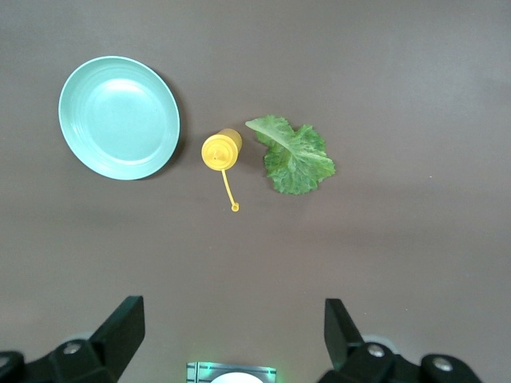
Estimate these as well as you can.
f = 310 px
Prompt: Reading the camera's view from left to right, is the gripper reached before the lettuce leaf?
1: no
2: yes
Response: 2

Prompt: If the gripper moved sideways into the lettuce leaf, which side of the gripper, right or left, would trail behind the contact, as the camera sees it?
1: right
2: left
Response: 2

